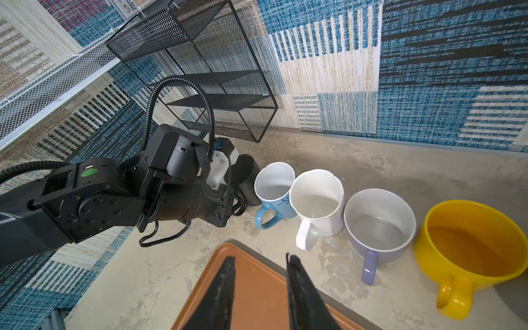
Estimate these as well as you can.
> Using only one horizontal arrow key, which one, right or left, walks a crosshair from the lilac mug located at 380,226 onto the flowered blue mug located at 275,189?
left
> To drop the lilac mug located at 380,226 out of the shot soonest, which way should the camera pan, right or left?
left
